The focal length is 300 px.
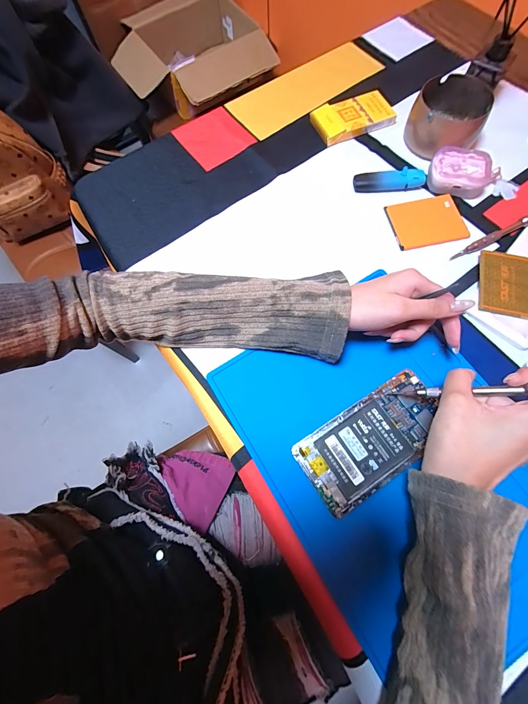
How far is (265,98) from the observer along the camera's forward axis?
1.419ft

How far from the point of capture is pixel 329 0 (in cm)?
98.2

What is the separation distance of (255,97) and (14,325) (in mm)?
449

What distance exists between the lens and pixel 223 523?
1.352 ft

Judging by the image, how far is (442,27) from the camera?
0.476 metres

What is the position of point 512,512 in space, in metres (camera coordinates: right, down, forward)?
(0.185, 0.120, 0.220)

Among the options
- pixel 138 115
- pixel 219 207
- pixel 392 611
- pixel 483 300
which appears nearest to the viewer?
pixel 392 611

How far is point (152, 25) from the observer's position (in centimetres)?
82.9

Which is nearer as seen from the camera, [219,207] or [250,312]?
[250,312]

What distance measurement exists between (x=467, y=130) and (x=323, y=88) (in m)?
0.212

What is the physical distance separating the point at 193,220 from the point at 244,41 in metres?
0.781

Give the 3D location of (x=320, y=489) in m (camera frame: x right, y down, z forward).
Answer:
(0.050, 0.122, 0.262)

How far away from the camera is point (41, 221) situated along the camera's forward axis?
0.713m

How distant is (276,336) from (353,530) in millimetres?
183

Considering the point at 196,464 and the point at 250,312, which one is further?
the point at 196,464

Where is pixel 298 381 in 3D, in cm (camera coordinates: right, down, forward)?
(3.5, 3.0, 30.1)

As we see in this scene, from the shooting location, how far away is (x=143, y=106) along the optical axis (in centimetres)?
82.7

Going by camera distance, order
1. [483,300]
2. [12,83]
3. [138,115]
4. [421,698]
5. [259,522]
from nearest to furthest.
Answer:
[421,698] → [483,300] → [259,522] → [12,83] → [138,115]

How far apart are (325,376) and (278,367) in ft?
0.159

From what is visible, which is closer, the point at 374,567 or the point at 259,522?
the point at 374,567

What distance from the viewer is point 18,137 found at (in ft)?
2.039

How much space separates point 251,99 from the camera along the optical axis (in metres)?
0.436

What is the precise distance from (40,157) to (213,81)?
1.595 ft
